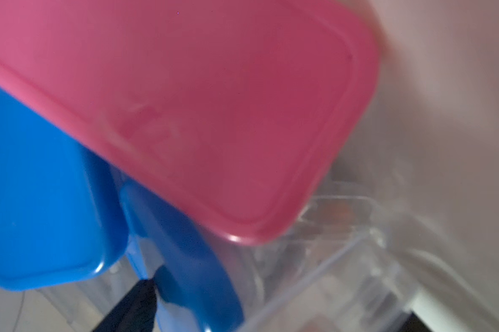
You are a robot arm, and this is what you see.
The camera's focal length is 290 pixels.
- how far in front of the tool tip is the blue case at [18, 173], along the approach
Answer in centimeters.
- Around 0.9 cm.
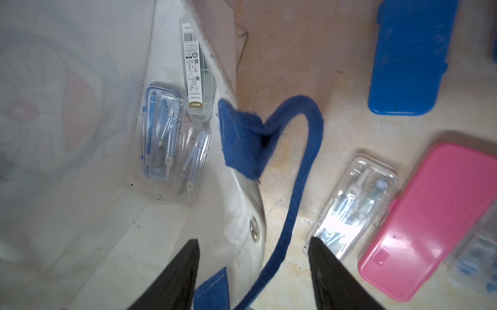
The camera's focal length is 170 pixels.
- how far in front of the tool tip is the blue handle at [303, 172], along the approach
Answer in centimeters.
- Around 13.4 cm.
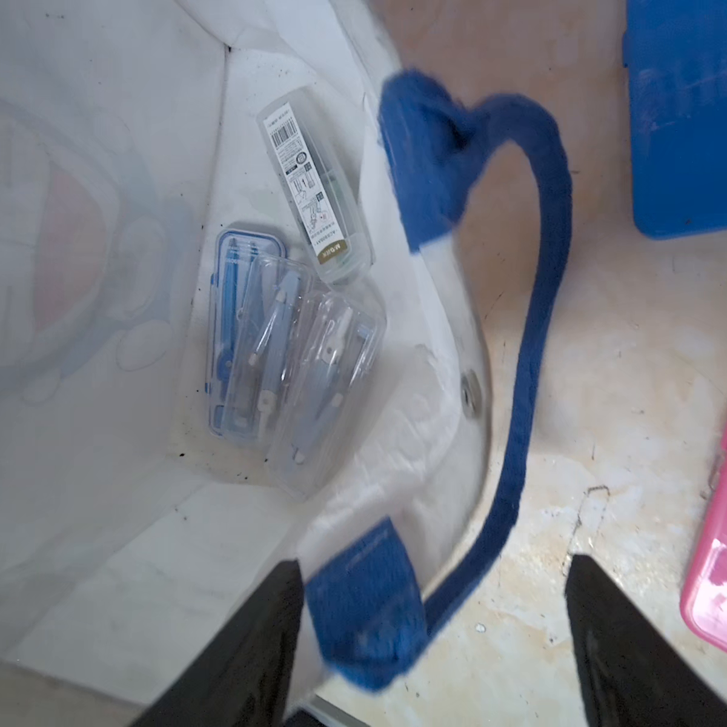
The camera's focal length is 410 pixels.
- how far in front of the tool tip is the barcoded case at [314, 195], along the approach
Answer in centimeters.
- Around 22.4 cm.
